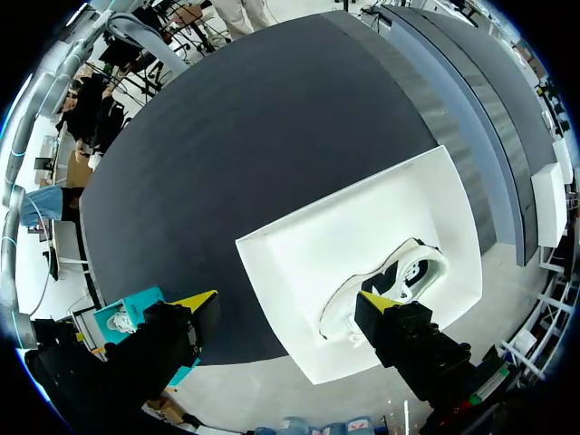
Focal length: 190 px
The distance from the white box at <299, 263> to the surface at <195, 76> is 678 mm.
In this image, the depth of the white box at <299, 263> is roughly 401 mm.
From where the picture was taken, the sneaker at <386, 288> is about 297 mm away.
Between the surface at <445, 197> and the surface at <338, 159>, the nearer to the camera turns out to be the surface at <445, 197>.
